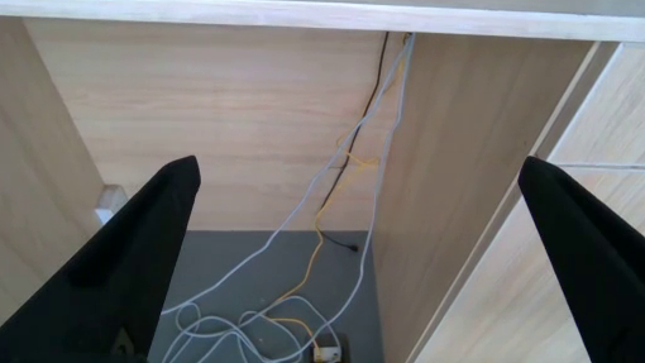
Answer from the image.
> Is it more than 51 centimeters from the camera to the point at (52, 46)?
Yep.
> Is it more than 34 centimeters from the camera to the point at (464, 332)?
Yep.
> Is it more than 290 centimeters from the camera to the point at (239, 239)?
Nope.
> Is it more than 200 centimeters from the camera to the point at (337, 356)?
Nope.
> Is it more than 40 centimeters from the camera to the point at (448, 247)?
Yep.
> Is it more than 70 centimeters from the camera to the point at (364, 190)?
Yep.
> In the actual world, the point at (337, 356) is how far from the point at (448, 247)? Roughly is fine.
Approximately 57 centimeters.
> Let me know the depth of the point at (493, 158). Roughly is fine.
Approximately 48 centimeters.
